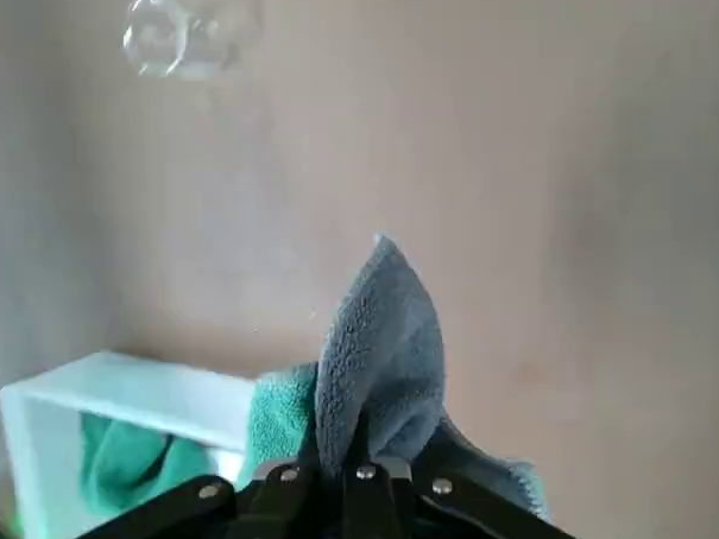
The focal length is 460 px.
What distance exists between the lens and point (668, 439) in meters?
0.35

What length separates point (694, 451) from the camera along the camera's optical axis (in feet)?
1.14

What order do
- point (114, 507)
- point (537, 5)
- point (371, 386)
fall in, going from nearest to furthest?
1. point (371, 386)
2. point (537, 5)
3. point (114, 507)

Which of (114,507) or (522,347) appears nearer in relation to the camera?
(522,347)

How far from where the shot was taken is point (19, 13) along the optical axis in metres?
0.40

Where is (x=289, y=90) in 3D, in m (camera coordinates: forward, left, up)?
(0.354, 0.054, 0.138)

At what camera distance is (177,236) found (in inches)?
16.76

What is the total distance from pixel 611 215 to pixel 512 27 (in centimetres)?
14.3

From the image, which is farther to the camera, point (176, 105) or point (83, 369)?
point (83, 369)

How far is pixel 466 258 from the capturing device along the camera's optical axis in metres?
0.35

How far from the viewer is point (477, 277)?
1.168ft

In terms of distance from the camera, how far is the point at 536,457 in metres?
0.39

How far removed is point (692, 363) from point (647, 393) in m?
0.04

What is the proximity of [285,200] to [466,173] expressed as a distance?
5.82 inches

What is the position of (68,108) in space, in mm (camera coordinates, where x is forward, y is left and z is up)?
(418, 263, 146)

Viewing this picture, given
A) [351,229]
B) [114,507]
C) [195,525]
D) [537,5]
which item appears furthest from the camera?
[114,507]

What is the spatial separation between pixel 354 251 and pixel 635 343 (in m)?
0.23

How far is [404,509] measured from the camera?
0.312 ft

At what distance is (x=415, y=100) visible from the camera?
1.080ft

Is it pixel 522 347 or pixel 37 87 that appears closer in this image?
pixel 522 347

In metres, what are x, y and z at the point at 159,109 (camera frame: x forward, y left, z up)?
(0.391, 0.169, 0.136)

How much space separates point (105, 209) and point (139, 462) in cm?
24.7

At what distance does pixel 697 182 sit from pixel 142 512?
0.35 metres
